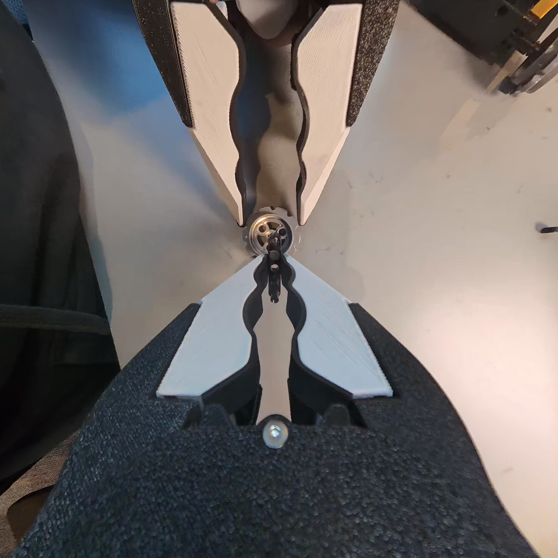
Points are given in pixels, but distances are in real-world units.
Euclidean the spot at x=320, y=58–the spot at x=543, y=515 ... 35 cm
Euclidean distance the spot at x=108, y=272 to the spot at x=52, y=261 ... 3 cm
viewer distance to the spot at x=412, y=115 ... 17 cm
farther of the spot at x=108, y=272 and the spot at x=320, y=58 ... the spot at x=108, y=272
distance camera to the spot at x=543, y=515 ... 19 cm
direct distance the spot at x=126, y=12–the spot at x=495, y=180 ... 29 cm
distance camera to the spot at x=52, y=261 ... 16 cm
